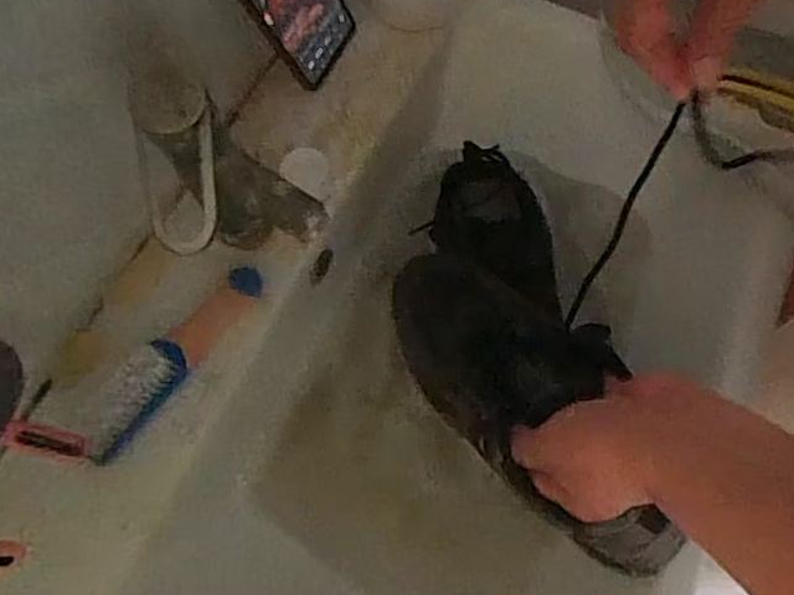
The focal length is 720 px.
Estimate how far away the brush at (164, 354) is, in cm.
49.8
